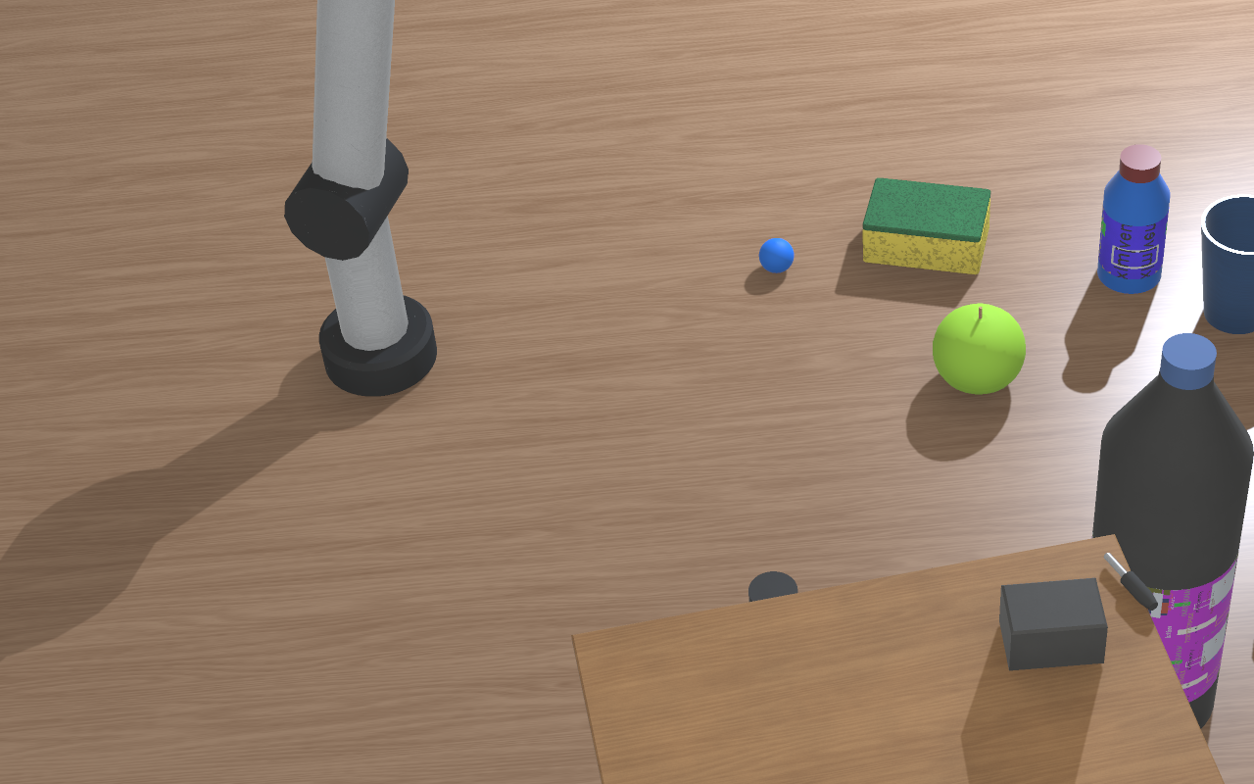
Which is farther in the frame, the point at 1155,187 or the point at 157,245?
the point at 157,245

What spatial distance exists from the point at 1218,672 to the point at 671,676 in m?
0.47

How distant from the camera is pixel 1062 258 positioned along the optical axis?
185.8cm

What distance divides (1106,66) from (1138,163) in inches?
11.63

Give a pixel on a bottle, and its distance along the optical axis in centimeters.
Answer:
(1133,222), 177.3 centimeters

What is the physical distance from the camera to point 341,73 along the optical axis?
159.6 centimetres

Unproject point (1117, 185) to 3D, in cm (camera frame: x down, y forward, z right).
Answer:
(-15.5, 177.1, 36.8)

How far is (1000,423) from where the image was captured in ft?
5.69

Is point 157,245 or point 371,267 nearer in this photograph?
point 371,267

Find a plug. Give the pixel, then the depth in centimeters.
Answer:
[1133,584], 120.6 centimeters

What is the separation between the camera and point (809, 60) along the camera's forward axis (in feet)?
6.77

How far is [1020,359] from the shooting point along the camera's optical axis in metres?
1.73

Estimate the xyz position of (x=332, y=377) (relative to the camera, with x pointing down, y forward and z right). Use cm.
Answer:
(-1.1, 180.9, -22.6)

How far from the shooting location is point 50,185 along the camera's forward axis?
6.627 ft

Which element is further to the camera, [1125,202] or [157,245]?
[157,245]

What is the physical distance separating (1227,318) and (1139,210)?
0.11 meters

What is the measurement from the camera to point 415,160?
2.01 metres

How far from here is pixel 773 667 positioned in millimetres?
1196

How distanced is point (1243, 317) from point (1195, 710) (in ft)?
1.25
